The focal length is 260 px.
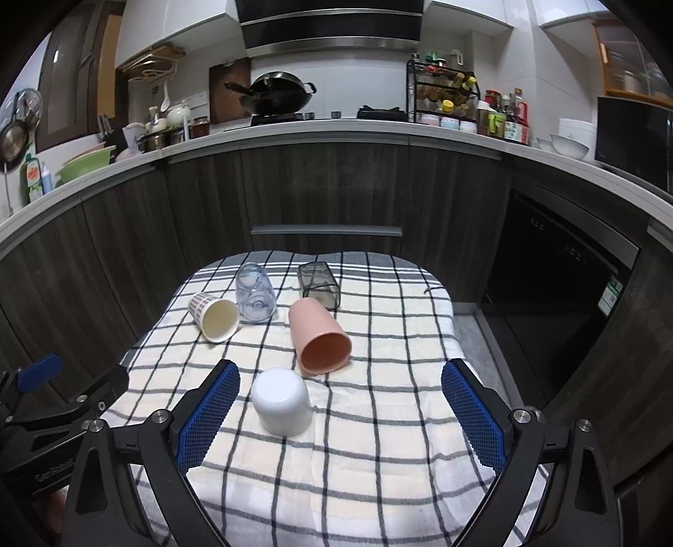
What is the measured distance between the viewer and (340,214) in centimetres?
92.3

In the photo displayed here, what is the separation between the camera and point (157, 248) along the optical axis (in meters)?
0.87

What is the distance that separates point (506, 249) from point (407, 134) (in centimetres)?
55.1

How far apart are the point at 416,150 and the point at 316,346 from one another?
73.8 centimetres

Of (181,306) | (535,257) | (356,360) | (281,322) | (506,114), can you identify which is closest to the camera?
(356,360)

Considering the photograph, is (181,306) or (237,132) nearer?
(181,306)

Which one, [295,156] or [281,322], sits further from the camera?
[295,156]

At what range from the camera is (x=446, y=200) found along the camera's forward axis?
2.802ft

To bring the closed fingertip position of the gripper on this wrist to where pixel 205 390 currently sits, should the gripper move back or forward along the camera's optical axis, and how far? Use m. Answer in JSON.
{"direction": "back", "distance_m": 0.046}

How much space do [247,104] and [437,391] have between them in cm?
120.6

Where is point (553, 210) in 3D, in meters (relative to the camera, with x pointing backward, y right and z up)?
(-0.530, 0.608, 0.227)

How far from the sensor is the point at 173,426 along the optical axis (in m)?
0.06

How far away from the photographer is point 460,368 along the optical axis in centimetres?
9.7

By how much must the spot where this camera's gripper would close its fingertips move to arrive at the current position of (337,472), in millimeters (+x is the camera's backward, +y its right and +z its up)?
(-102, -4, -161)

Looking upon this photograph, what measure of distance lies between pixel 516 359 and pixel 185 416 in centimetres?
96.6

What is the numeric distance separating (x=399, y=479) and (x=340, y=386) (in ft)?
0.48

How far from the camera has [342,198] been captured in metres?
0.89

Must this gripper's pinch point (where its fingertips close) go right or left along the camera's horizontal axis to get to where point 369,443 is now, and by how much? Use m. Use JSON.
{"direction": "right", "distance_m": 0.032}

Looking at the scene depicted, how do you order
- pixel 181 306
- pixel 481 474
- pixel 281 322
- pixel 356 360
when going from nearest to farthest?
1. pixel 481 474
2. pixel 356 360
3. pixel 281 322
4. pixel 181 306

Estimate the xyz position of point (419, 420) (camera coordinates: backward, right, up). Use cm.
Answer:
(-28.2, 9.7, -16.2)

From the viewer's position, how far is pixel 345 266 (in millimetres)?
599

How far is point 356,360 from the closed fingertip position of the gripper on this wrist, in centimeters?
25.2

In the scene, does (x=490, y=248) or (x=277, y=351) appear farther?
(x=490, y=248)

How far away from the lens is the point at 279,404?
24.1cm

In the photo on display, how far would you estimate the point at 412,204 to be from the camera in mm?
879

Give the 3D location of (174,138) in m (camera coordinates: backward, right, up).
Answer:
(-1.066, -0.944, 0.859)

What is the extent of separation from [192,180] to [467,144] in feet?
3.43
